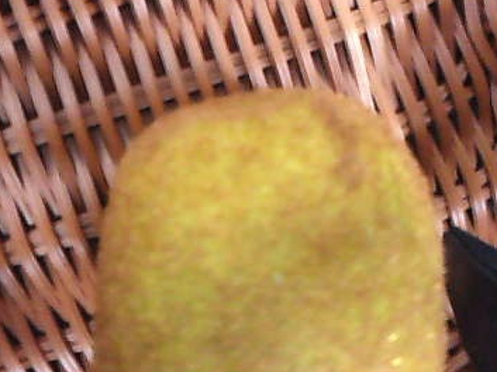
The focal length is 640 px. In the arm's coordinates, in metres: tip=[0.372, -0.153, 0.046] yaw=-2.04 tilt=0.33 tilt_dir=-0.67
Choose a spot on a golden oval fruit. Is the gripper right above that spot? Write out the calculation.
Golden oval fruit: pixel (268, 262)
Spot straight below the gripper: (212, 248)
Gap right in the picture ≈ 0.005 m
Gap up in the picture ≈ 0.007 m, after correcting for the viewing angle (in raw pixels, the point is below the landing spot)
Picture right, in the arm's axes = (cos(yaw), sin(yaw)) = (cos(-2.04), sin(-2.04)) = (-0.452, -0.892)
Picture up, in the arm's axes = (-sin(yaw), cos(yaw)) = (0.892, -0.452)
Move = gap right × picture right + gap up × picture up = 0.005 × (-0.452, -0.892) + 0.007 × (0.892, -0.452) = (0.004, -0.008) m
Goal = tip + move = (0.372, -0.153) + (0.004, -0.008) = (0.376, -0.161) m
Distance to move = √(0.004² + (-0.008)²) = 0.009 m
Lined up (within 0.02 m)? 0.009 < 0.02, so yes
